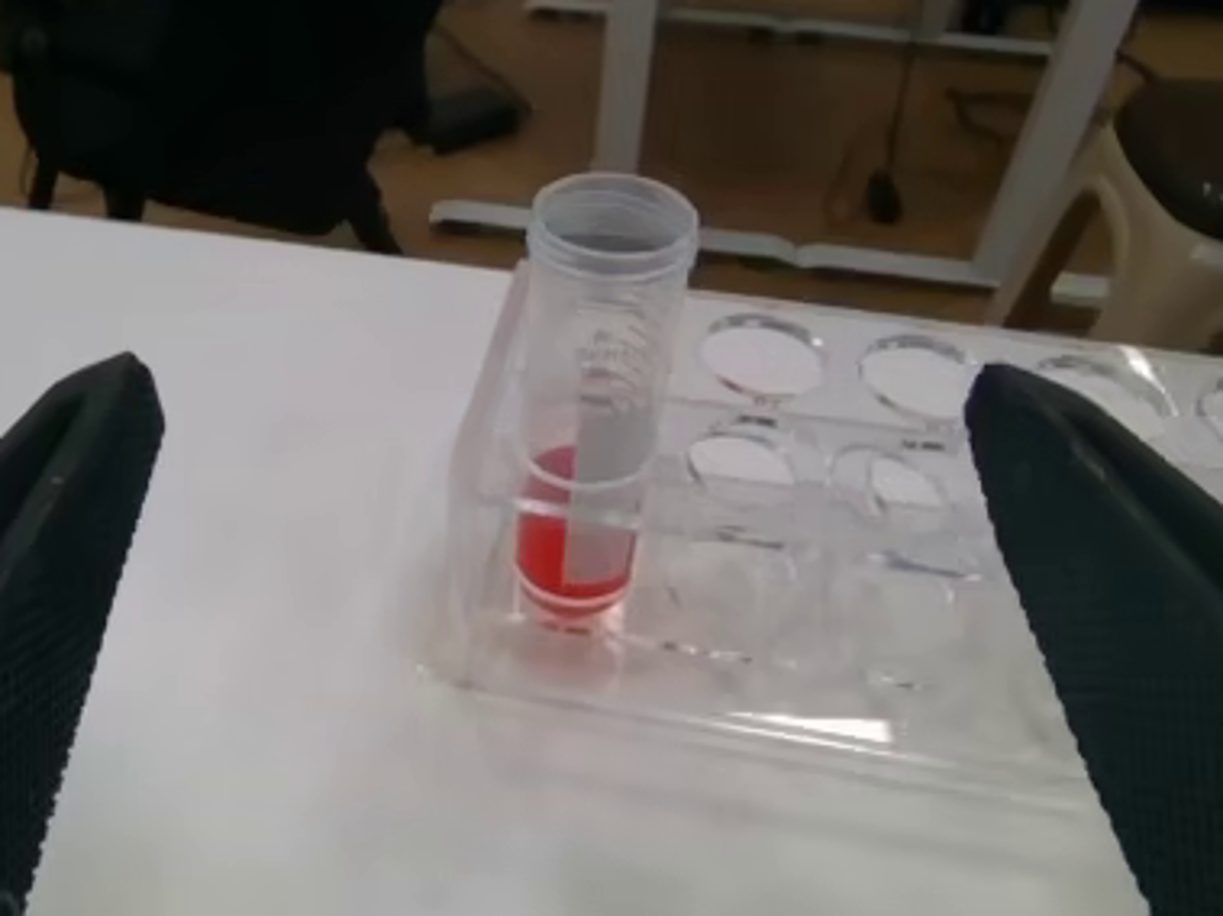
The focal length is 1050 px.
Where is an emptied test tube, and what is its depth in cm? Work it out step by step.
Position in the image: (611, 220)
Endpoints: (522, 386), (658, 414)
Apparent size = sqrt((658 - 522)^2 + (414 - 386)^2) = 139 px
Actual size: about 2.7 cm
Distance = focal length * actual size / apparent size = 1050 * 2.7 / 139 = 20.4 cm
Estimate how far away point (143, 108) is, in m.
0.933
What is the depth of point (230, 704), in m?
0.253
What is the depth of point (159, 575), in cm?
28.2
